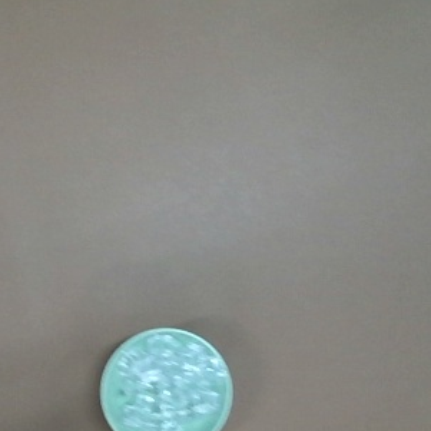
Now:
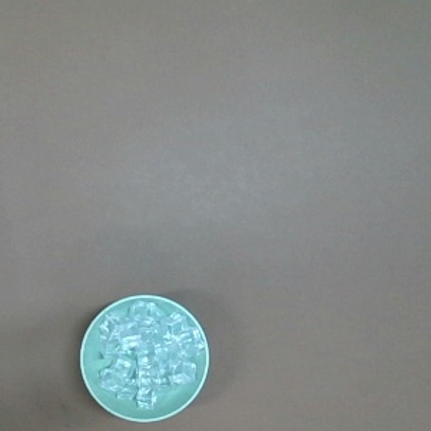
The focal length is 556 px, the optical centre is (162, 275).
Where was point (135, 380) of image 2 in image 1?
[158, 414]
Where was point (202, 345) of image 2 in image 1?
[222, 373]
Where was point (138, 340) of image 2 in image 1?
[157, 373]
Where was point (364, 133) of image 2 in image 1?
[362, 147]
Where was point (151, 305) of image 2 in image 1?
[167, 338]
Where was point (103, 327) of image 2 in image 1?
[122, 363]
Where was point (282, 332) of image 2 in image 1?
[301, 352]
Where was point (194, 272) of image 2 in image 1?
[206, 300]
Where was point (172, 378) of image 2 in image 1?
[195, 409]
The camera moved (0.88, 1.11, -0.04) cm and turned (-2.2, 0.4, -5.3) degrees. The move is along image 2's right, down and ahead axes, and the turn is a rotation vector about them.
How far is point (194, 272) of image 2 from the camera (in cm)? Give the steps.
Match in image 1: (206, 300)
Lens distortion: small
Without the rotation = (206, 300) rotated by (2.2, -0.4, 5.3) degrees = (201, 282)
Shift in y = 282 - 272 = 10 px
Pixels from centre = 282 - 275 = 7 px
Depth = (focal length * move down - pixels from centre * move ahead) / shift = (556 * 1.11 - 7 * (-0.04)) / 10 = (617.16 - (-0.28)) / 10 = 617.44 / 10 = 61.7 cm
